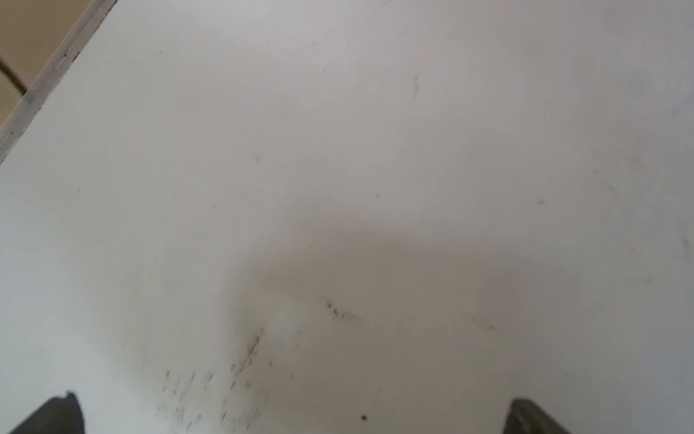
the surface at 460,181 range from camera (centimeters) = 14.1
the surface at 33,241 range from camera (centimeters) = 16.2
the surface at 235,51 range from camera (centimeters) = 16.7
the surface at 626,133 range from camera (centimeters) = 13.7
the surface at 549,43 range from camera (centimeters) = 14.7
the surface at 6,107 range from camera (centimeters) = 20.9
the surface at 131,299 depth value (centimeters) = 14.9
